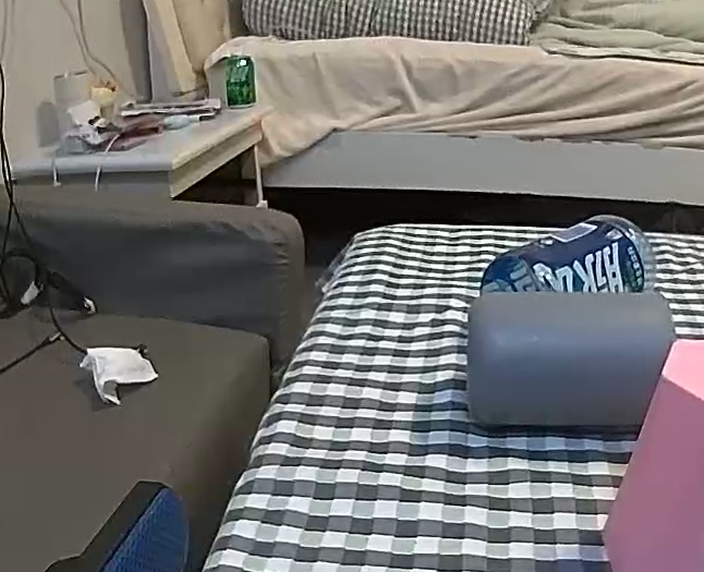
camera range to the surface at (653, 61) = 54.0 inches
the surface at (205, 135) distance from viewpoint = 48.8 inches
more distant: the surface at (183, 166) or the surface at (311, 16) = the surface at (311, 16)
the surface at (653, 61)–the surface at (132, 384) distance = 50.8 inches
